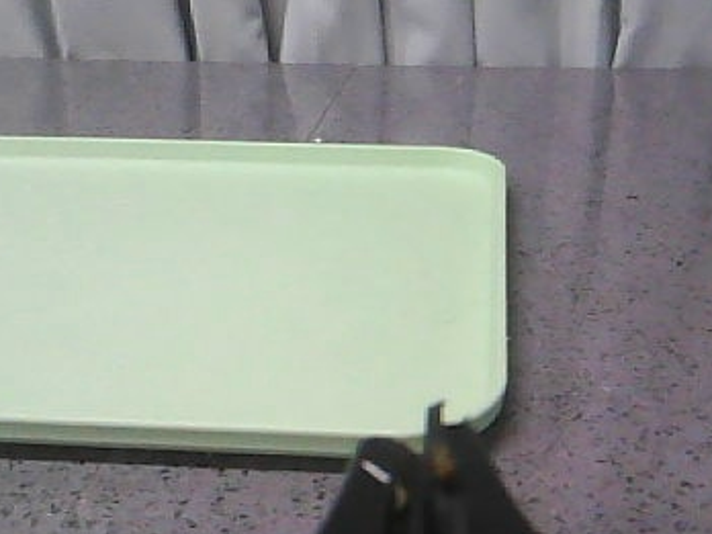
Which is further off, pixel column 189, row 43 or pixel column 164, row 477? pixel column 189, row 43
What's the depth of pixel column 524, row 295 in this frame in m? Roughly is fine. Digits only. 0.39
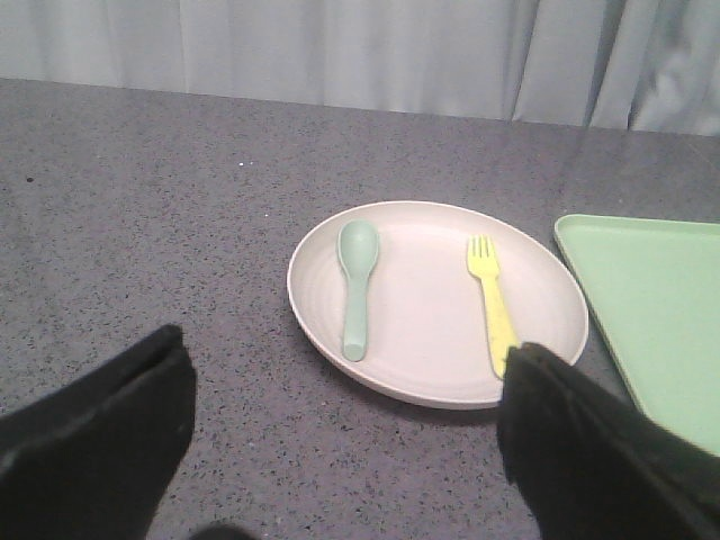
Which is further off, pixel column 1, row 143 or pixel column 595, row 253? pixel column 1, row 143
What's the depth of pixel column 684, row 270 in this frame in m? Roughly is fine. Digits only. 0.50
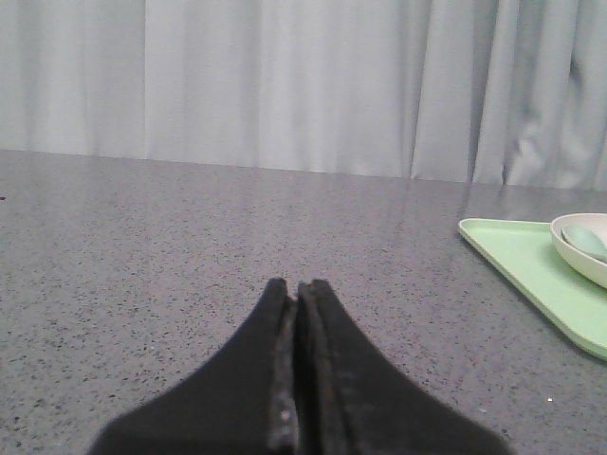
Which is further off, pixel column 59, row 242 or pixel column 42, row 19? pixel column 42, row 19
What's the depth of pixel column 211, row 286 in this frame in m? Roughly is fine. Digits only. 0.36
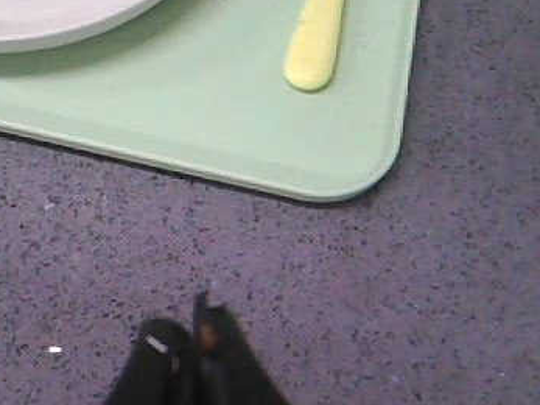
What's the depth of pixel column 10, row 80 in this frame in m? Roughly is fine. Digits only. 0.34
